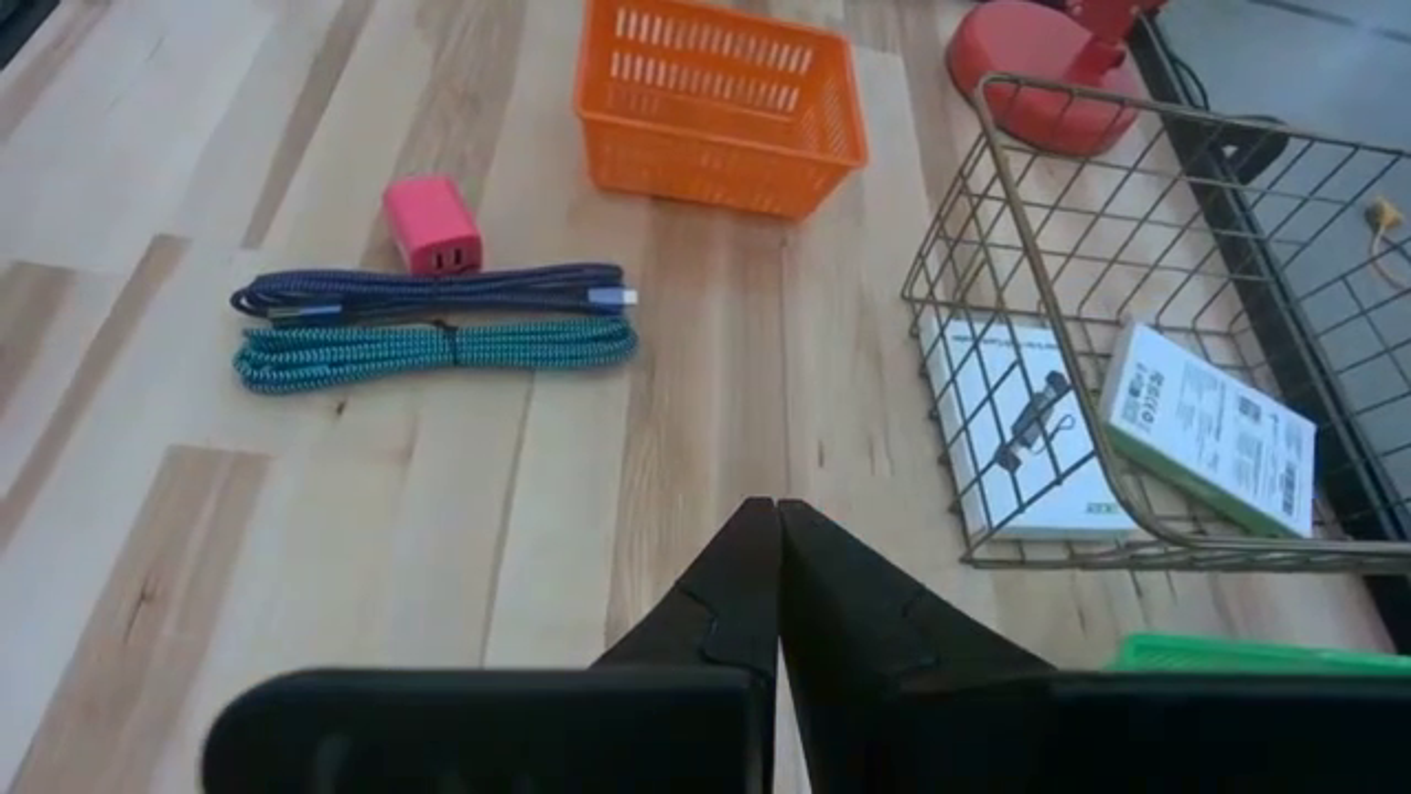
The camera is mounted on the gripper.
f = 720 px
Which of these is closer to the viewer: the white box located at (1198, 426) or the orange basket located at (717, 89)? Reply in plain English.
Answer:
Depth-wise, of the white box located at (1198, 426) and the orange basket located at (717, 89), the nearer is the white box.
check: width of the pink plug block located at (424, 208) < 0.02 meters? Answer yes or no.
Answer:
no
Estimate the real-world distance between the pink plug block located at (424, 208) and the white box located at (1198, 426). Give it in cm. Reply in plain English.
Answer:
A straight line from the pink plug block located at (424, 208) to the white box located at (1198, 426) would be 41.2 centimeters long.
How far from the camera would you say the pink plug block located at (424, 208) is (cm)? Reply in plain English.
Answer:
Looking through the camera, the pink plug block located at (424, 208) is about 32.4 centimeters away.
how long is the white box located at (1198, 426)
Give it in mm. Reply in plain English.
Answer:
End to end, the white box located at (1198, 426) spans about 121 millimeters.
